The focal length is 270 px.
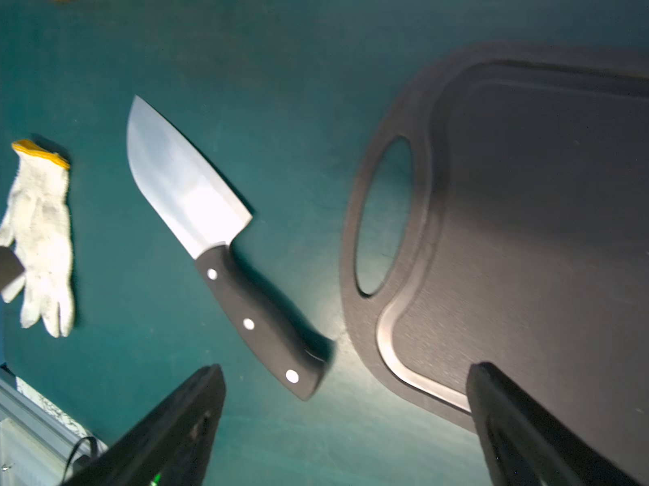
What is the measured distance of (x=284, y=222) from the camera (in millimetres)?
199

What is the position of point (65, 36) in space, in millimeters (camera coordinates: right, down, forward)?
(-245, -182, 266)

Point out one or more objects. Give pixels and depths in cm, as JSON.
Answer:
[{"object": "handle", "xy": [308, 369], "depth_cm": 18.8}, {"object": "board", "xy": [582, 231], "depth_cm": 13.3}]

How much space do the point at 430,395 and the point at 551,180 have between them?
0.14 meters

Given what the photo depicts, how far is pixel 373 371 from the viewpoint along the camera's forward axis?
18.6cm

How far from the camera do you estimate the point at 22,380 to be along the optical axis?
0.37 metres

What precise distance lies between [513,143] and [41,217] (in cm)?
42.3

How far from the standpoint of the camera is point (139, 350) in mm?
276

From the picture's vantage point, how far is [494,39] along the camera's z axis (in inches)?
5.45

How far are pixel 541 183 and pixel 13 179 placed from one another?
503 mm

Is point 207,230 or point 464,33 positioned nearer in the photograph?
point 464,33

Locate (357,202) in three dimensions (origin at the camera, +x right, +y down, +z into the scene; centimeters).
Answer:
(2.2, -2.5, 17.7)

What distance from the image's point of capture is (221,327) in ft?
0.77

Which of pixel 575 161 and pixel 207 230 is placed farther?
pixel 207 230

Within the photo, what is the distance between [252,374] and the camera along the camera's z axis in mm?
227

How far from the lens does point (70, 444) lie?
1.125 ft

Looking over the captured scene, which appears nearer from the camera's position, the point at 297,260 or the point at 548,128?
the point at 548,128

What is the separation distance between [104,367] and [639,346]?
1.418 feet
